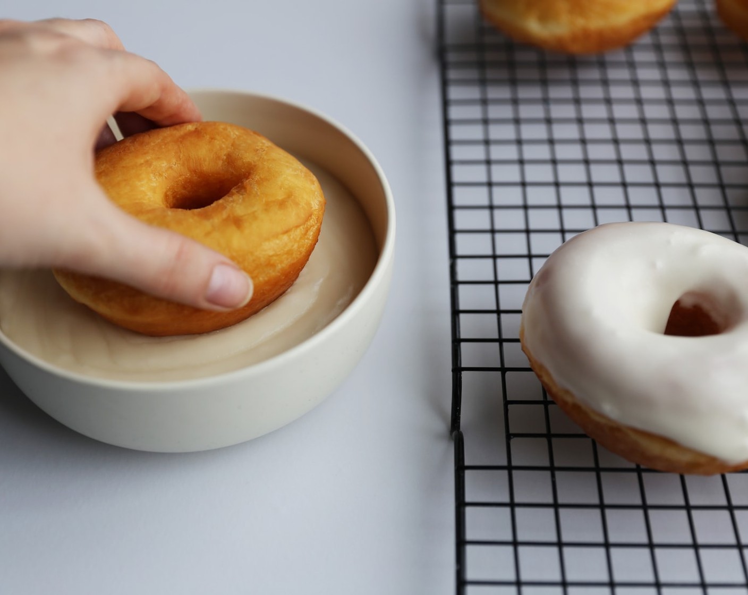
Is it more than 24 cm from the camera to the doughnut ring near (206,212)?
Yes
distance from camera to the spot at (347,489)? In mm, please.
The depth is 361 mm.
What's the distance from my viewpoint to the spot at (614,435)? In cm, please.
Estimated at 33.4 cm.
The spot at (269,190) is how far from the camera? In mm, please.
The spot at (269,190) sits about 349 mm away.
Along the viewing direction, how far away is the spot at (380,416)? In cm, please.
Estimated at 38.1 cm.
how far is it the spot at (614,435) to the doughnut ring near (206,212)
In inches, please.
Looks like 5.6 in.
